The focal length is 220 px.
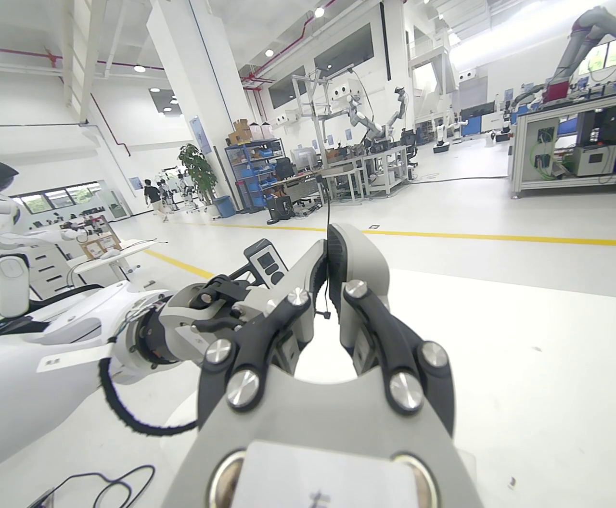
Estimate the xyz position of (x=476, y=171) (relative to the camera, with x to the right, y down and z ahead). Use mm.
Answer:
(2828, -1252, 4044)

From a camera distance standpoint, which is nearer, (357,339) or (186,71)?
(357,339)

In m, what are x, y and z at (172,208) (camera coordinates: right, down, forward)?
(-4.448, -0.857, 6.179)

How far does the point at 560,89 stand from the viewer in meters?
2.279

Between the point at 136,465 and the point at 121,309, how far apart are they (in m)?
1.318

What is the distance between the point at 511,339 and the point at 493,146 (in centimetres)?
631.3

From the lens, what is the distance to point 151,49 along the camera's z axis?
4.983m

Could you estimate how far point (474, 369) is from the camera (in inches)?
13.67

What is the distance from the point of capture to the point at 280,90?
248.86 inches

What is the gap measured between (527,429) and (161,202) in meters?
7.833

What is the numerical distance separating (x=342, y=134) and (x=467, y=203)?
11.037 feet

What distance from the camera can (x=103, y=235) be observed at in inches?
83.64

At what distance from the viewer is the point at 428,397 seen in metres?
0.061

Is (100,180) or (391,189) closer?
(391,189)

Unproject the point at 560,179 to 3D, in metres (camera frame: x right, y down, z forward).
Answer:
(2.533, -0.628, 2.320)

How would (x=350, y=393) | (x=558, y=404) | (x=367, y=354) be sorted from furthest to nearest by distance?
1. (x=558, y=404)
2. (x=367, y=354)
3. (x=350, y=393)

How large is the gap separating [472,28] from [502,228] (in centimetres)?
571.2

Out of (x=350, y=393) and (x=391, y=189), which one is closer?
(x=350, y=393)

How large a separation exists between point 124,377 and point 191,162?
5.888 m

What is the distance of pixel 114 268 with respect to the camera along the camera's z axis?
2145 mm

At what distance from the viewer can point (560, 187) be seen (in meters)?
2.333

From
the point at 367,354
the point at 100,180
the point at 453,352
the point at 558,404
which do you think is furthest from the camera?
the point at 100,180

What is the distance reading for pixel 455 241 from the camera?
6.637 feet
